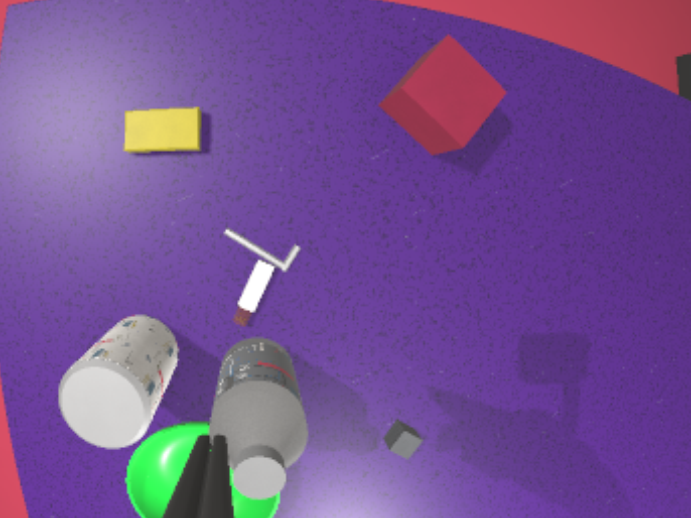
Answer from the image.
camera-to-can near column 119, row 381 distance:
9.7 in.
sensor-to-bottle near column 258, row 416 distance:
10.1 in.
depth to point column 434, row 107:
12.7 in.
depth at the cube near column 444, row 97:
12.7 in.
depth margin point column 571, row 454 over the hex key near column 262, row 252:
4.2 in.
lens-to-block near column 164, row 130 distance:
13.0 in.
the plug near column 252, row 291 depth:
14.3 in.
